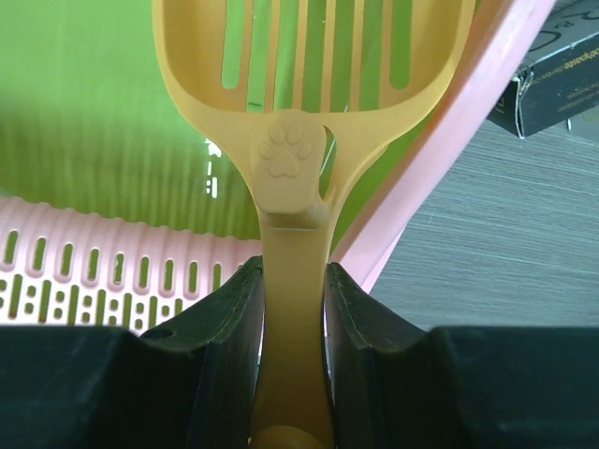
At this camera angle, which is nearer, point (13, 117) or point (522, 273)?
point (13, 117)

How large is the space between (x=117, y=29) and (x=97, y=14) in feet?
0.038

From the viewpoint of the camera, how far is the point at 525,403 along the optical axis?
0.030 m

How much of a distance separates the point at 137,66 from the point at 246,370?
0.648 feet

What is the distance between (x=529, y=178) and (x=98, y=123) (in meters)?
0.311

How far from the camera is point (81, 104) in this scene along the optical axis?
0.223 meters

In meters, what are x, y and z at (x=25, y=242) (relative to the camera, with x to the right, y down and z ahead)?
(-0.130, 0.009, 0.171)

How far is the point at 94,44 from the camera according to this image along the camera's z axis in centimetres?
20.9

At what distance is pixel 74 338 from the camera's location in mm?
33

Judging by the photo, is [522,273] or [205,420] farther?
[522,273]

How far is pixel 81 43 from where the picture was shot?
0.208 meters

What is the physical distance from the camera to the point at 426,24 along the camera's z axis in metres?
0.128

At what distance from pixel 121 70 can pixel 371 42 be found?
157 millimetres

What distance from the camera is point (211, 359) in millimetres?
60

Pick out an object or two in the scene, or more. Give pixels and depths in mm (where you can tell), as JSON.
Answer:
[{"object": "dark box", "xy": [553, 79], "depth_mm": 198}, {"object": "scoop", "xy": [314, 57]}]

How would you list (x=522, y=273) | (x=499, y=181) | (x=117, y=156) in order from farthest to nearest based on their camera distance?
(x=522, y=273), (x=499, y=181), (x=117, y=156)

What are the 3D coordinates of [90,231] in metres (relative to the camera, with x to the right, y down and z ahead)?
(-0.105, 0.004, 0.182)

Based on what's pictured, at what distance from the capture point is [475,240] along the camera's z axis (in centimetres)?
30.4
